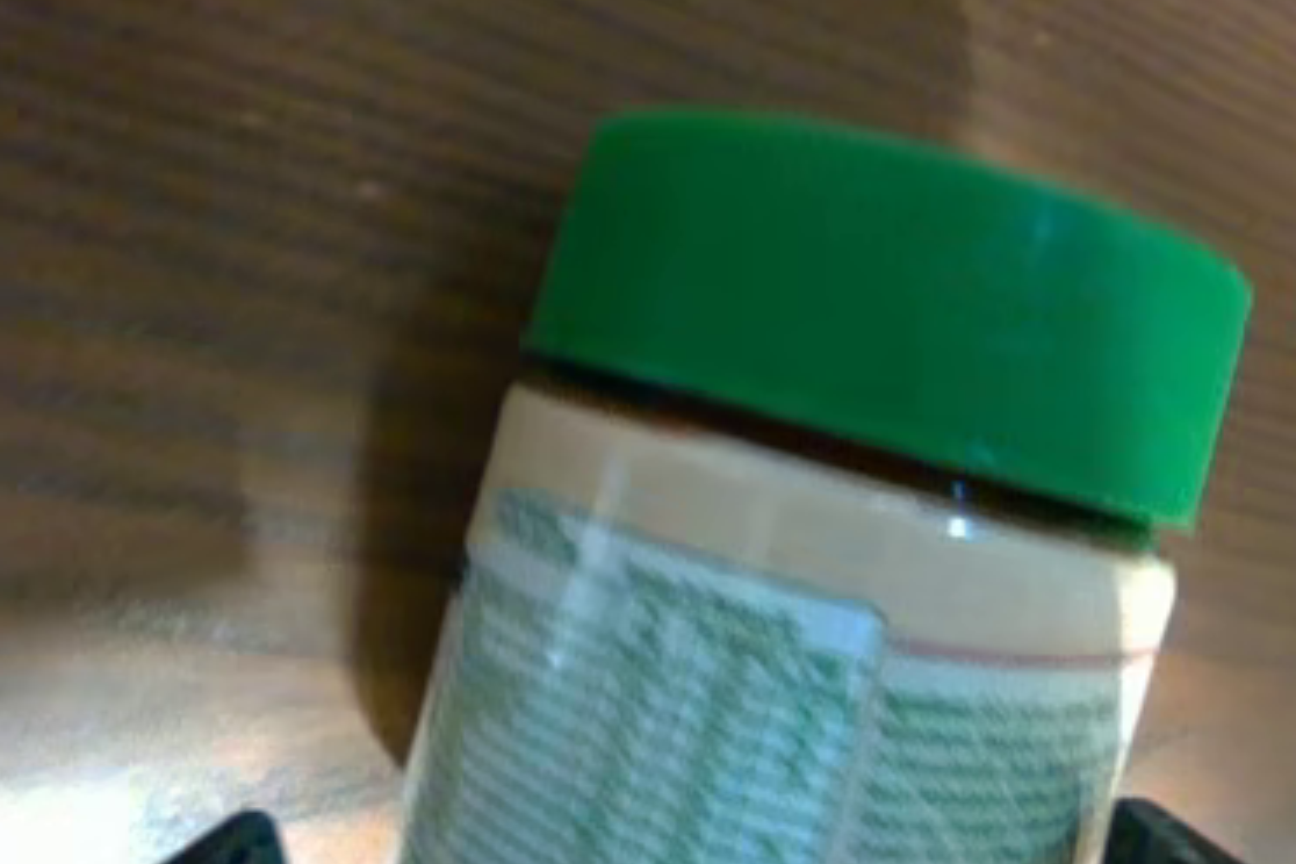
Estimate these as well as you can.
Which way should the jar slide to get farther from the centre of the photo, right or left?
right

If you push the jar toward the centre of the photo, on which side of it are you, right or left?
right

